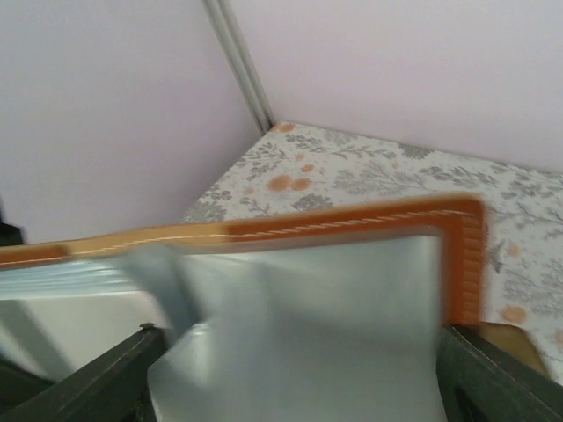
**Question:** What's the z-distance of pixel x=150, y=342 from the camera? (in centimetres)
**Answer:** 8.8 centimetres.

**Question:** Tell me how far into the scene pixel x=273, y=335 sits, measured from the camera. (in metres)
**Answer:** 0.093 metres.

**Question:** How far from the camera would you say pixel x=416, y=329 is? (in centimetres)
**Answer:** 8.6 centimetres.

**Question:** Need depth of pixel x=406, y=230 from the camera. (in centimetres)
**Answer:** 7.6 centimetres.

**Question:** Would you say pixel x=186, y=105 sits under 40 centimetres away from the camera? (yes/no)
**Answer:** No.

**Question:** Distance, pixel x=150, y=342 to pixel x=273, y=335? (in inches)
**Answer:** 1.1 inches.

